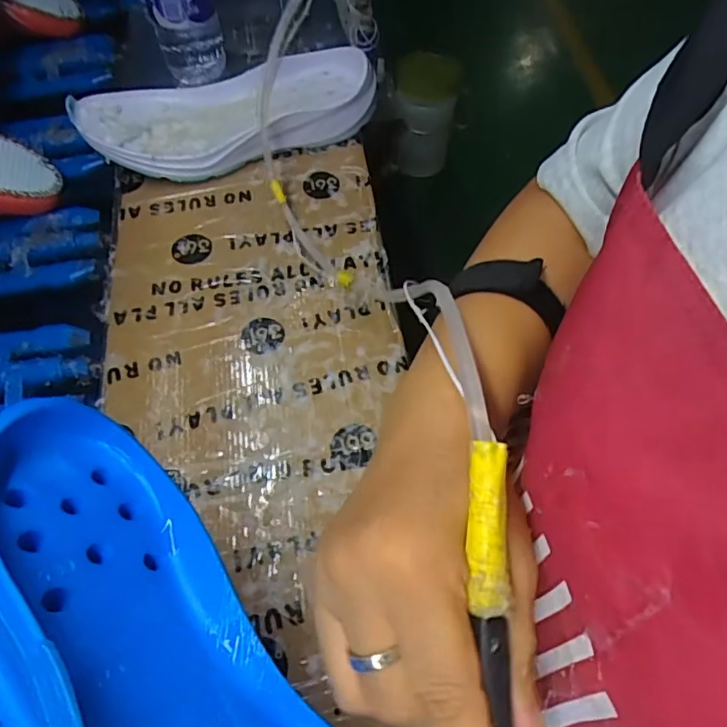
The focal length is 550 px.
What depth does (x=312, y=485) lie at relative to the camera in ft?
1.264

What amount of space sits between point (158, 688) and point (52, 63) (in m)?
0.716

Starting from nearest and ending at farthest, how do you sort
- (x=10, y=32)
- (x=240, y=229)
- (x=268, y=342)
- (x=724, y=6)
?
1. (x=724, y=6)
2. (x=268, y=342)
3. (x=240, y=229)
4. (x=10, y=32)

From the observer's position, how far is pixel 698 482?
14.6 cm

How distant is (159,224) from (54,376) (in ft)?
0.521

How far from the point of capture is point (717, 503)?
0.465 feet

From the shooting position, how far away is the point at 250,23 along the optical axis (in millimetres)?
594

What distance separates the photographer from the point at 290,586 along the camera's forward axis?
35.4 centimetres

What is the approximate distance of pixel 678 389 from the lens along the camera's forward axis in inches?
6.09

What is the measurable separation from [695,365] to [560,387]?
1.86 inches

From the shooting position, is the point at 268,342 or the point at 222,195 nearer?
the point at 268,342

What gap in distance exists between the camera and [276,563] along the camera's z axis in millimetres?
361

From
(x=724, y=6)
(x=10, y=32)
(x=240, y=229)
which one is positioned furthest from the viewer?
(x=10, y=32)

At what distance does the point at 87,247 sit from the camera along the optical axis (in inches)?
20.90

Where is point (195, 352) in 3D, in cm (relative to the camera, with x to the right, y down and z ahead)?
(-13.1, -0.9, 43.4)

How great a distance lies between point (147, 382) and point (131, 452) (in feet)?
0.615

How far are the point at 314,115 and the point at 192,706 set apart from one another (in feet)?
1.550

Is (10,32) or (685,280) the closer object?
(685,280)

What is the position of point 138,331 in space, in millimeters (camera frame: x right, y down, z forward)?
(-181, -26, 443)

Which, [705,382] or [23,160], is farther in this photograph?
[23,160]

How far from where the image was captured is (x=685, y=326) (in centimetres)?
15.6

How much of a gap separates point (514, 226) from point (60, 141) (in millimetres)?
519

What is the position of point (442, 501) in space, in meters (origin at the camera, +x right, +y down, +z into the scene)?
(0.024, 0.043, 0.170)
